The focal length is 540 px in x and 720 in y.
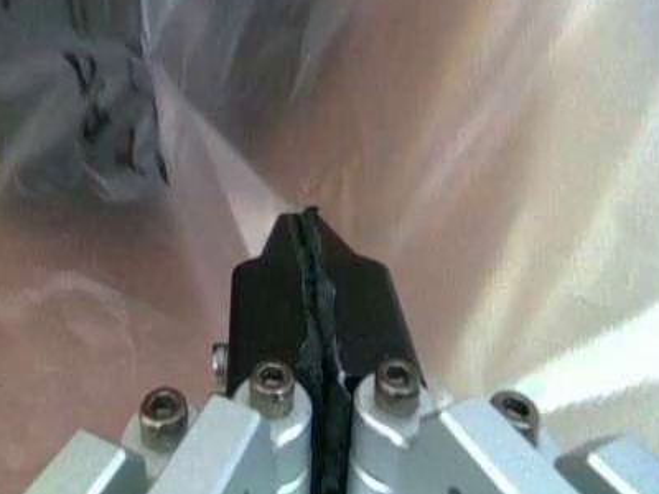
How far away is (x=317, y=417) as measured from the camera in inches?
3.95

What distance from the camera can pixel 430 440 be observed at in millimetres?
82

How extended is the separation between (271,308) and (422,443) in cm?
4.2

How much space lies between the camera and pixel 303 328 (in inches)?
4.30

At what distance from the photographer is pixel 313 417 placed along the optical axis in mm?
100

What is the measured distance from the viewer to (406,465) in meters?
0.089

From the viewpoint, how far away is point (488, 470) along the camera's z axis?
71 mm

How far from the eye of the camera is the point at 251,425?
7.7 centimetres

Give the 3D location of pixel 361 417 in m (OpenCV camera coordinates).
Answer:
(0.005, 0.021, 0.090)

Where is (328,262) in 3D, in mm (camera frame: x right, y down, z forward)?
(0, 3, 126)

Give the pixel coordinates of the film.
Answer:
(521, 94)

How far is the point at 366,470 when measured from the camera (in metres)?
0.093
